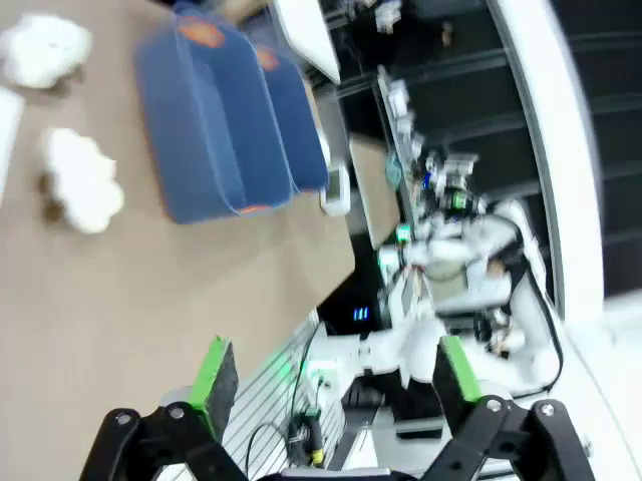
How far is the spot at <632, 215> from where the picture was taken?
Close to 2.96 m.

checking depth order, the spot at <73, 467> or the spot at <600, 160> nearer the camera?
That would be the spot at <73, 467>.

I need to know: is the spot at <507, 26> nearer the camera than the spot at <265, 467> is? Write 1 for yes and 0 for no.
0

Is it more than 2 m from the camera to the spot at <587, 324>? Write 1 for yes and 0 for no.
1

